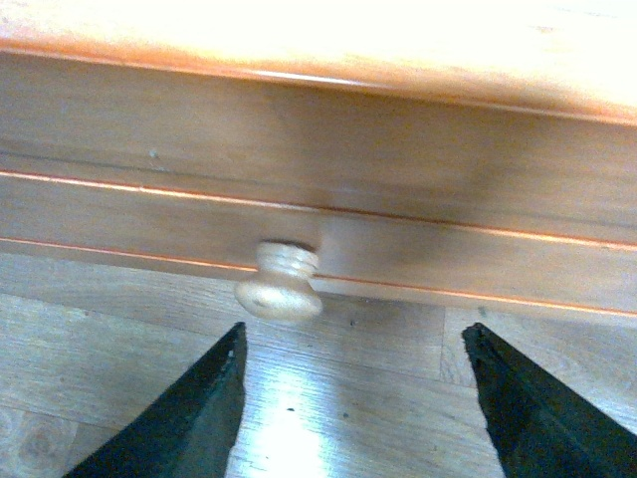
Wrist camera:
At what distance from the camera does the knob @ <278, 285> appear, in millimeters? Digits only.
104

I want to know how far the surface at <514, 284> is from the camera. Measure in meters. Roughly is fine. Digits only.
0.12

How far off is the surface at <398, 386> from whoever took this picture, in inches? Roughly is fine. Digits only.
16

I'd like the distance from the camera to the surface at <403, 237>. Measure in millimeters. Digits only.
96

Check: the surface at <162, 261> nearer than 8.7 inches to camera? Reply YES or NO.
YES

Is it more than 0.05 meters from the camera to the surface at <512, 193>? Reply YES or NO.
YES

